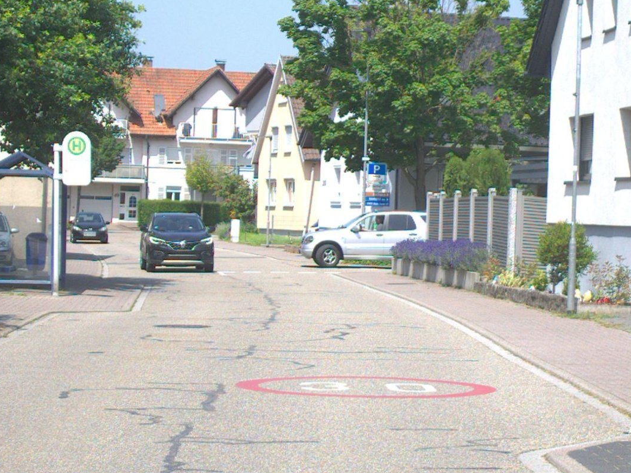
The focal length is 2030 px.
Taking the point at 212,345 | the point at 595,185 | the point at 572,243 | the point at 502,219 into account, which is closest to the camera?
the point at 212,345

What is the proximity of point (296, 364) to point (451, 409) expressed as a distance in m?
4.83

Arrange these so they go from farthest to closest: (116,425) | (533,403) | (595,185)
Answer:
(595,185) > (533,403) > (116,425)

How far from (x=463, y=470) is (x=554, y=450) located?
1391 mm

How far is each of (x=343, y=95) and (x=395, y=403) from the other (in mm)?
53639

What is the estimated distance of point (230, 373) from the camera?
1997cm

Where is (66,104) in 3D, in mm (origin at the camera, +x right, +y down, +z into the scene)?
(-5127, -2704, 41752)

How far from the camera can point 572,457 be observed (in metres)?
13.0

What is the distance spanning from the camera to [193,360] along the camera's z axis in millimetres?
21634

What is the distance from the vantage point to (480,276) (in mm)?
42403

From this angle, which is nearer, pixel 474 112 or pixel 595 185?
pixel 595 185

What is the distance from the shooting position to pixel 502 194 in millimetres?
45538

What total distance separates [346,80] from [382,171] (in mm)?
3639

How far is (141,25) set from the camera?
142 feet

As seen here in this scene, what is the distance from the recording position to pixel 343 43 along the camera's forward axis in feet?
229

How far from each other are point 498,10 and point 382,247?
416 inches

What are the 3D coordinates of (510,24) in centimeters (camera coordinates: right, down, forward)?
(652, -707, 6816)

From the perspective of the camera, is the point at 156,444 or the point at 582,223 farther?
the point at 582,223

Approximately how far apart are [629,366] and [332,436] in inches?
306

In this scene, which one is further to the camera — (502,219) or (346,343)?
(502,219)

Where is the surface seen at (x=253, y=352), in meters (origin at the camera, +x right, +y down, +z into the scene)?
(-0.70, 1.31, 23.01)

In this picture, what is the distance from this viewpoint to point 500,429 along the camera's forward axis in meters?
15.2

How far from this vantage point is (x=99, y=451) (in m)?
13.4
